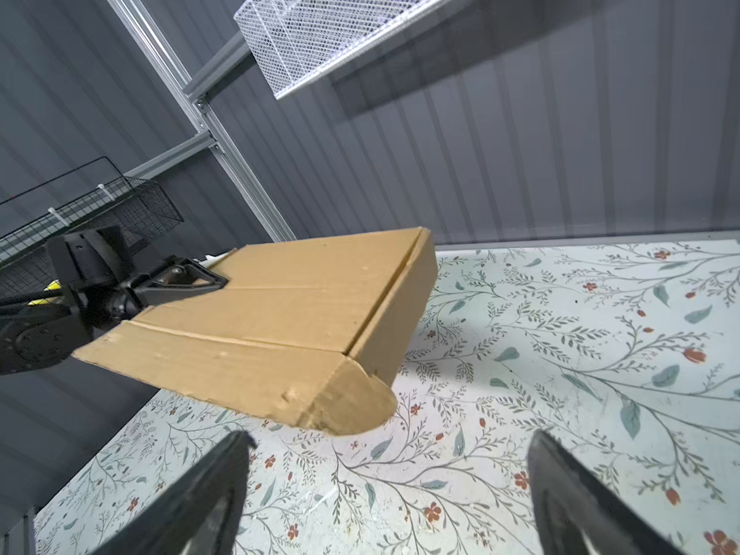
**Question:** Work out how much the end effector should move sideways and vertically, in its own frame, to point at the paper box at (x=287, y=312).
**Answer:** left 77 mm, down 52 mm

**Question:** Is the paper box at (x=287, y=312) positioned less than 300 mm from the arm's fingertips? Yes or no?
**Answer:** yes

